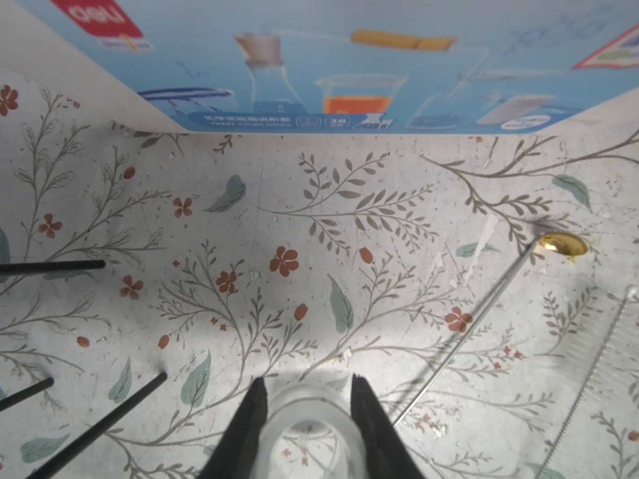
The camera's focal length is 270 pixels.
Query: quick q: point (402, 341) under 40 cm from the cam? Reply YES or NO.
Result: YES
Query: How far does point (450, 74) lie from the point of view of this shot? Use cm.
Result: 8.6 cm
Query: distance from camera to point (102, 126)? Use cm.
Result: 15.8 cm
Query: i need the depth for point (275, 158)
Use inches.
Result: 6.2 in
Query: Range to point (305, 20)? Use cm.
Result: 6.1 cm
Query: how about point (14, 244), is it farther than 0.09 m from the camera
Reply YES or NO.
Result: YES
